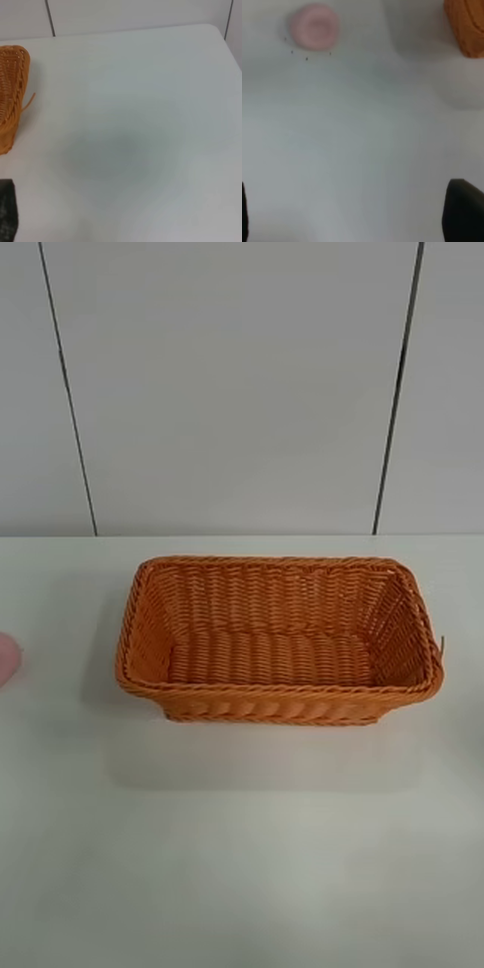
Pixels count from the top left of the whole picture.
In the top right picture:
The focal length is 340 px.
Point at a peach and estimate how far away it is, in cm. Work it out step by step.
Position in the image: (315, 26)
Endpoints: (313, 3), (313, 50)
Span in pixels = 50 − 3 = 47 px
Physical span ≈ 6.4 cm
Depth = focal length × physical span ÷ span in pixels = 340 × 6.4 ÷ 47 = 46.3 cm
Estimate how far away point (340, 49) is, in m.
0.49
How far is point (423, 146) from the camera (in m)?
0.43
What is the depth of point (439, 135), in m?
0.44
